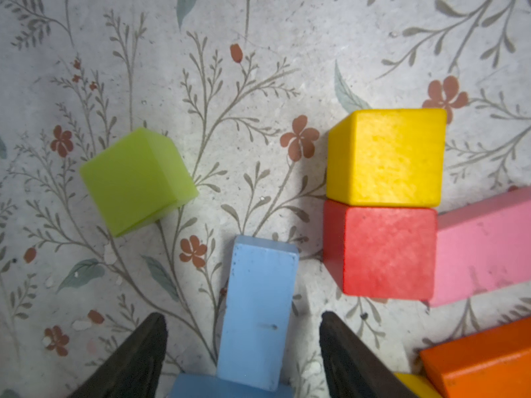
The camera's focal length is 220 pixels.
Taking x as the pixel column, increasing rightward, which object would argmin over x return: the yellow cube at (387, 158) or the pink brick at (506, 241)?
A) the pink brick B) the yellow cube
B
If the arm swaps the places of the yellow cube at (387, 158) and the long blue building block at (259, 310), which way does the yellow cube at (387, 158) travel in the image, right or left?
A) right B) left
B
Would 'it's to the right of the red cube at (383, 247)' be a correct hint for locating the pink brick at (506, 241) in this photo?
A) no B) yes
B
Tearing strips off a print of this image starting at its top, which of the long blue building block at (259, 310) or the yellow cube at (387, 158) is torn away first?
A) the yellow cube B) the long blue building block
A
Would a gripper starting at the right edge of the image have less or more risk of hitting the red cube at (383, 247) than one at the left edge?
A) less B) more
B
Would cropping away the left half of the photo leave the orange brick at (503, 362) in it?
A) yes B) no
A
